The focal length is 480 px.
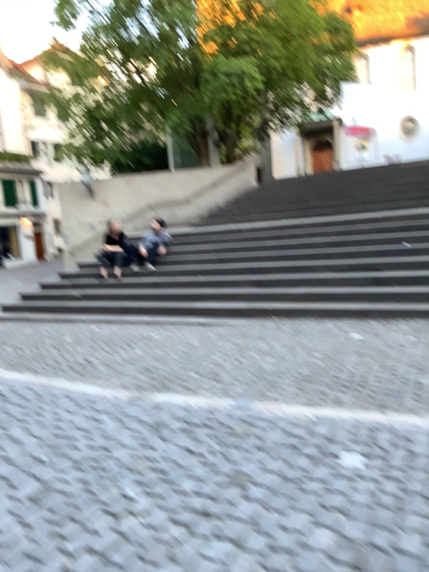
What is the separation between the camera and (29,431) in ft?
11.3

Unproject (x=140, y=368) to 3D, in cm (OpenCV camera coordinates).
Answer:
(-69, 85, 452)

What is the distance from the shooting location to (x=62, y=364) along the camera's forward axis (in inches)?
187

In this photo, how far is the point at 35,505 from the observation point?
2.44 metres

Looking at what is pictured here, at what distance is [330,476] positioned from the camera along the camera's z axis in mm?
2463

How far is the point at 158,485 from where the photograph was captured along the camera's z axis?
248 cm

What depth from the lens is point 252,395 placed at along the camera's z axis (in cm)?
375

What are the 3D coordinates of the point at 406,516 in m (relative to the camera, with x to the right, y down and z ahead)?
(0.85, 1.04, 2.09)

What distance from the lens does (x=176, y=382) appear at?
416 centimetres

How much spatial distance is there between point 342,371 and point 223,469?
78.8 inches

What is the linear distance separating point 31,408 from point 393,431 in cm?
276

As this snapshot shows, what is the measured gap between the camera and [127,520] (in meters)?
2.22

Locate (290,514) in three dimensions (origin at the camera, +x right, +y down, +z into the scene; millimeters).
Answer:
(347, 1056, 2145)

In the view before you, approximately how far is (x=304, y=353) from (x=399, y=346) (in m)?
0.91

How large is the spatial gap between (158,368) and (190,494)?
218cm

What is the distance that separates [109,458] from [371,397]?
198cm

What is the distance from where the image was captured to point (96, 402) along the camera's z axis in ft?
12.5
